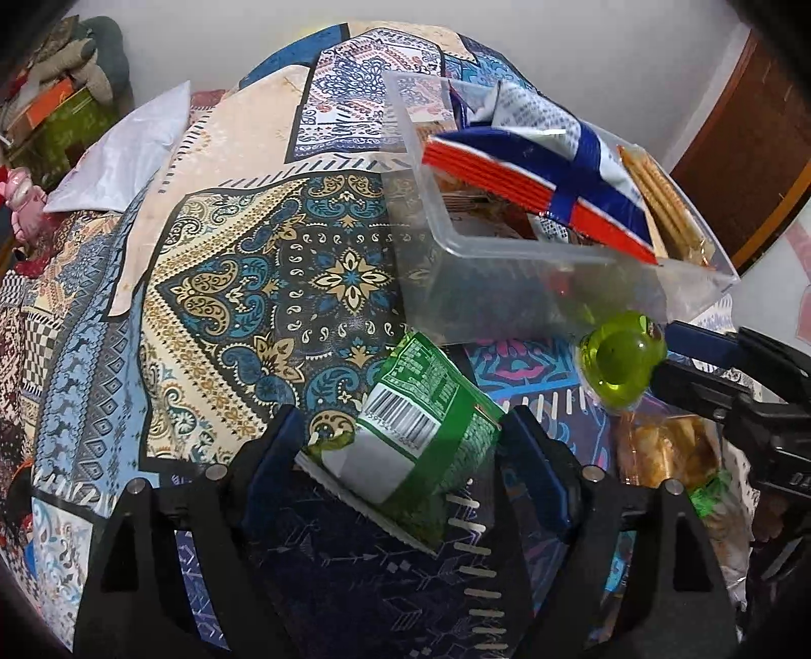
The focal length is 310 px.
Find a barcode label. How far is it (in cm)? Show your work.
Location: (401, 410)
Endpoints: (386, 436), (411, 401)
Size in the image = √((411 - 386)² + (436 - 401)²) = 43 px
Actual size ≈ 1.4 cm
Depth = focal length · actual size / size in the image = 310 · 1.4 / 43 = 10.1 cm
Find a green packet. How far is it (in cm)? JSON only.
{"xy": [384, 472], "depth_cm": 9.3}
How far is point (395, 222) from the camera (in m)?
0.154
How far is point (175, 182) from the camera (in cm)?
16.8
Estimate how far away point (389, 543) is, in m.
0.092
